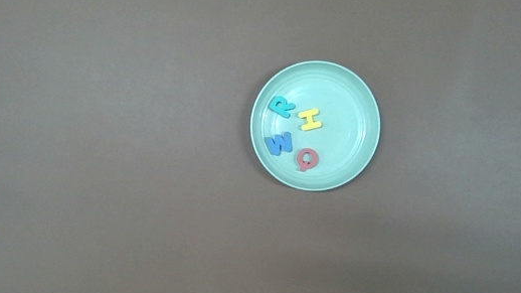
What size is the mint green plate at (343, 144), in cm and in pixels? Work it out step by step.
Physical size: about 20.0 cm
Edge pixels: (315, 61), (315, 190)
Size in the image = 190 - 61 = 129 px
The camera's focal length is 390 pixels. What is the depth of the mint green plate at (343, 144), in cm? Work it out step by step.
Distance from the camera = focal length * physical size / size in the image = 390 * 20.0 / 129 = 60.5 cm
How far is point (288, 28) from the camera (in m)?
0.62
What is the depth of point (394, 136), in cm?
62.5
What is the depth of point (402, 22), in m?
0.61
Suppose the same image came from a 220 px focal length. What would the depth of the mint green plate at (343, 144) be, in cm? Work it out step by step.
Distance from the camera = focal length * physical size / size in the image = 220 * 20.0 / 129 = 34.1 cm
